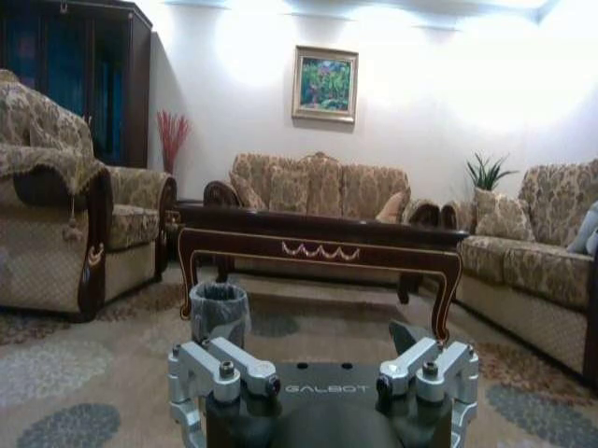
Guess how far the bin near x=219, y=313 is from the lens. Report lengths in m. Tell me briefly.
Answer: Roughly 1.14 m.
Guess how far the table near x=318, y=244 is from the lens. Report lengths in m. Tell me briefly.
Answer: Roughly 1.75 m.
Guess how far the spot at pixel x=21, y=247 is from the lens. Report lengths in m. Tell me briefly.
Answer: Roughly 1.55 m.
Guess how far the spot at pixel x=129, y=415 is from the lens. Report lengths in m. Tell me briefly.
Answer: Roughly 0.98 m.
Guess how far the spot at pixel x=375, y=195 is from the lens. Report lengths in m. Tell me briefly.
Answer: Roughly 3.43 m.
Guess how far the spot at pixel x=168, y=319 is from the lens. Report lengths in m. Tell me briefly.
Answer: Roughly 1.74 m.
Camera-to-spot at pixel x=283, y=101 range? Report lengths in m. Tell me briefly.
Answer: About 3.72 m from the camera.
